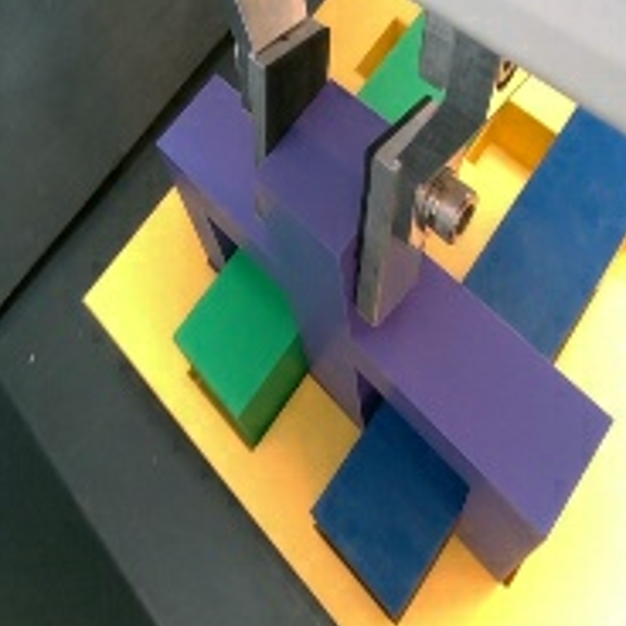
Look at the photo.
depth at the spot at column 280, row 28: 14.5 centimetres.
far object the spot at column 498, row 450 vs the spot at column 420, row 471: The spot at column 420, row 471.
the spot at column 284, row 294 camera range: 19.8 centimetres.
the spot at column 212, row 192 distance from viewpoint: 19.6 centimetres.
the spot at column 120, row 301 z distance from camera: 24.0 centimetres.
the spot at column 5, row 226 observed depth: 30.0 centimetres.
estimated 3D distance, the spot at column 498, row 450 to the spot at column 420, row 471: 3.3 centimetres.
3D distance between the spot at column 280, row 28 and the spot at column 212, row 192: 6.3 centimetres.
